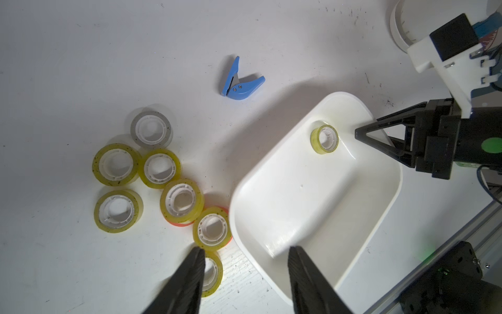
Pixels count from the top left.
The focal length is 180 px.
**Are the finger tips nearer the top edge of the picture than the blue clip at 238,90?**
No.

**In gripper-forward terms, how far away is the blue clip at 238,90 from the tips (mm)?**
That'd be 200 mm.

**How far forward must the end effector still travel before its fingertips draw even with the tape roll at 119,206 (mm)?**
About 105 mm.

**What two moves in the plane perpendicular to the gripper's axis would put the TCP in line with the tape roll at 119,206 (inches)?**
Go 6.3 in left and 2.5 in down.

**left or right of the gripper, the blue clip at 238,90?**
I'd say left.

